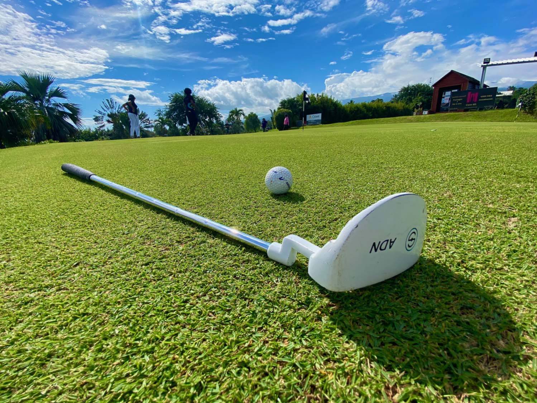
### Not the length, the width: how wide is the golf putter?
Best guess: 0.105 meters.

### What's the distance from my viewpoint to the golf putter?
Around 0.369 meters.

